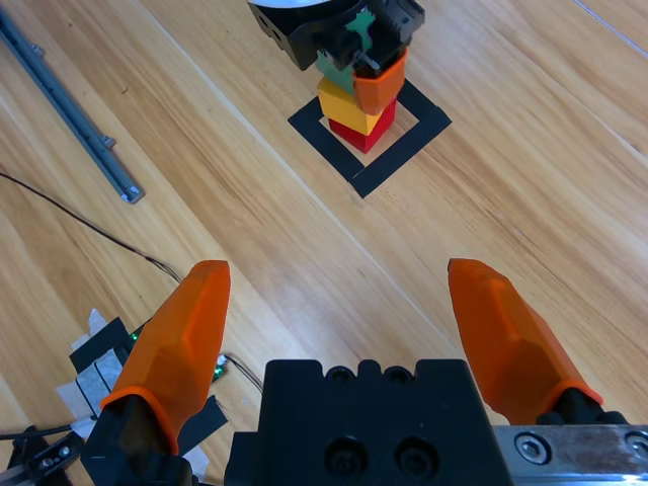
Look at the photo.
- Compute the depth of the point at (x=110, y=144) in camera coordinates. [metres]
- ~0.372 m.
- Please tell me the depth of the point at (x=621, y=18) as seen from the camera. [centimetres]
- ~33.8 cm.
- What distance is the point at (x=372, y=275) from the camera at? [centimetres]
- ~32.7 cm.
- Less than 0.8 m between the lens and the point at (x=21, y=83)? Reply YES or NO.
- YES.
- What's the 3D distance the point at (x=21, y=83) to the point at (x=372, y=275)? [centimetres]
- ~40.2 cm.
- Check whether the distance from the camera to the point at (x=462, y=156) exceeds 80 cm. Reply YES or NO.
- NO.
